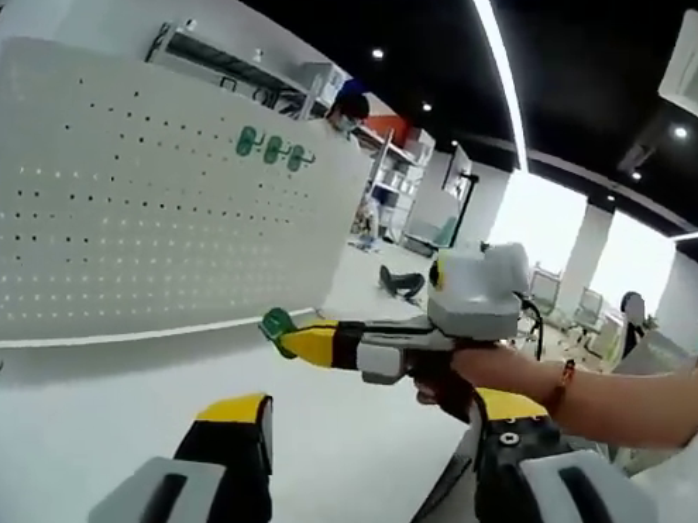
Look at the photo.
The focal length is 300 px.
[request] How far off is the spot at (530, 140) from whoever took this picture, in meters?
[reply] Depth: 3.995 meters.
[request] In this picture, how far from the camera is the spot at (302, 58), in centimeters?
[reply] The depth is 288.6 centimeters.
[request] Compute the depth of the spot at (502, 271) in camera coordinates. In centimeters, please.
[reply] Around 19.1 centimeters.
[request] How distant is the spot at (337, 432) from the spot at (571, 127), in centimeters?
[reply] Somewhere around 448.4 centimeters.
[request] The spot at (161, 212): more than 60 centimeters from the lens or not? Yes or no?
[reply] No
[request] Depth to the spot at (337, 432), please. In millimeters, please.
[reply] 352 millimeters or so.
